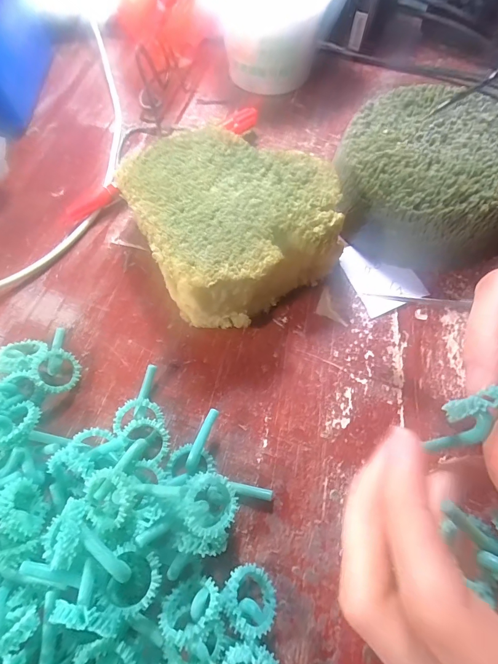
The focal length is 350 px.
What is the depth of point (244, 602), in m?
0.12
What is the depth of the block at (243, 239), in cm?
19.0
